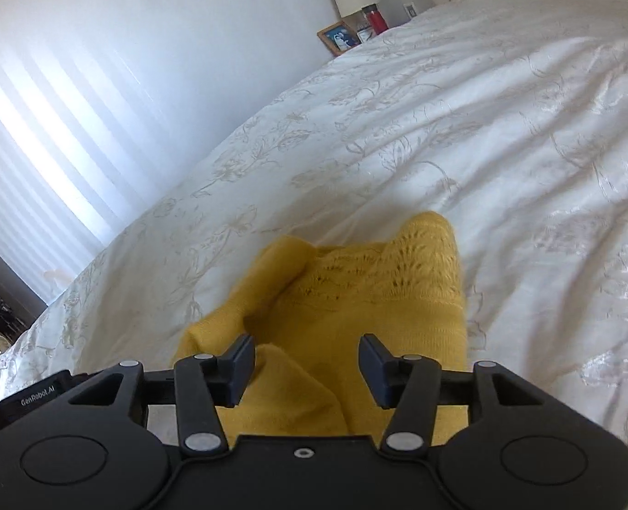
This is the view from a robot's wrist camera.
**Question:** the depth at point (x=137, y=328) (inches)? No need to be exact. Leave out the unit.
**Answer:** 16

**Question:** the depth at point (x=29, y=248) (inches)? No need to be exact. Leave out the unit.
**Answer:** 51

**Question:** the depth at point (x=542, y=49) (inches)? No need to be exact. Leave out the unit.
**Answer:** 13

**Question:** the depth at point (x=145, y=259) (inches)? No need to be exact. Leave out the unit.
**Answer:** 21

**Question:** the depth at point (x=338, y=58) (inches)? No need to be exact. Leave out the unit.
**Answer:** 29

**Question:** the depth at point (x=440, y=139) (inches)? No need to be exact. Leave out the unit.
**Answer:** 13

